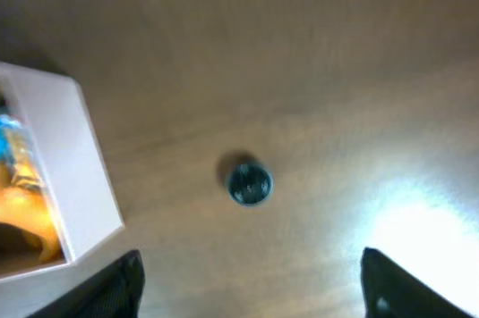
- left or right: which way must the yellow toy @ (9,205) shift to be centred horizontally in the frame?
1. right
2. left
- 1
- Looking at this image, would you say the gripper sits to the right of the box @ (41,94)?
1. No
2. Yes
- 2
- If the robot picked up the box @ (41,94) and carried it over to the yellow toy @ (9,205), would it move up or down in the image?
1. up
2. down
- 2
